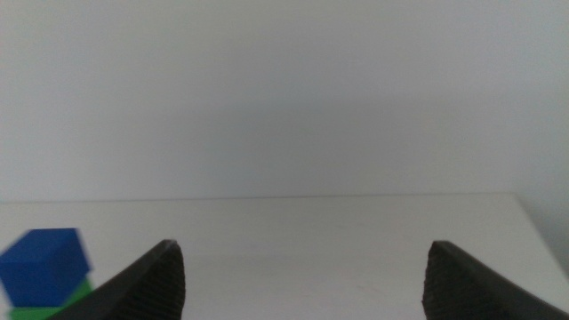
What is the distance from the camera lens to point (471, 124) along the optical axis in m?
0.605

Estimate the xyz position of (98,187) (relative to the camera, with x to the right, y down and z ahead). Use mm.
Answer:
(-349, 52, 756)

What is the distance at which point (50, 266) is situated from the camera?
344mm

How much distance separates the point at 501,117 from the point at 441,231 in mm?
191

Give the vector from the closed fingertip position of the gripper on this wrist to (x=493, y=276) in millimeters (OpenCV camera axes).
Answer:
(42, -4, -25)

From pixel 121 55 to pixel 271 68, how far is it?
0.238 metres

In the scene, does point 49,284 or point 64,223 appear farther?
point 64,223

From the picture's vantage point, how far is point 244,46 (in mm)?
599

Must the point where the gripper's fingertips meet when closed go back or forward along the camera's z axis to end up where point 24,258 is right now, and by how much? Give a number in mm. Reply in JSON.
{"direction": "forward", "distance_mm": 224}

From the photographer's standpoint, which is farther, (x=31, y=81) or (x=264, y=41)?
(x=31, y=81)

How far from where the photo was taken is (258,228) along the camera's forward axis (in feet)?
2.054

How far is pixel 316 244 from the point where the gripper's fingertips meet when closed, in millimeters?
470

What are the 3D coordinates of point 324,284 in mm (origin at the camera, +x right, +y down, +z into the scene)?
(50, 155, 500)

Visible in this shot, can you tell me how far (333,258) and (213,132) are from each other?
0.939ft

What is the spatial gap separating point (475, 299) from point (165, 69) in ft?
2.008

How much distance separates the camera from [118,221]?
0.678 metres

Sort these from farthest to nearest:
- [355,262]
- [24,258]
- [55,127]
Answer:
[55,127] → [355,262] → [24,258]

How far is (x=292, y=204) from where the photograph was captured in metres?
0.680

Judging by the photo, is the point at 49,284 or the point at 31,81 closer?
the point at 49,284

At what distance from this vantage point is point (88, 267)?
0.400 m

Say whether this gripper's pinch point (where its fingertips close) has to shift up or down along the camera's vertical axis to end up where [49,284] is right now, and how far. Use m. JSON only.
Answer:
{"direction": "down", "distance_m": 0.076}

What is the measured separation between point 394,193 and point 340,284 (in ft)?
0.764

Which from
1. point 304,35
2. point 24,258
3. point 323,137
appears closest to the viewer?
point 24,258

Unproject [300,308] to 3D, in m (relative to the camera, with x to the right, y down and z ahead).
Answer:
(0.019, 0.172, 0.467)

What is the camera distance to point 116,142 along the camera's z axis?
0.708m

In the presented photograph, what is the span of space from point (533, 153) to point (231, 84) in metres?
0.472

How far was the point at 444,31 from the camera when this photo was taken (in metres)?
0.556
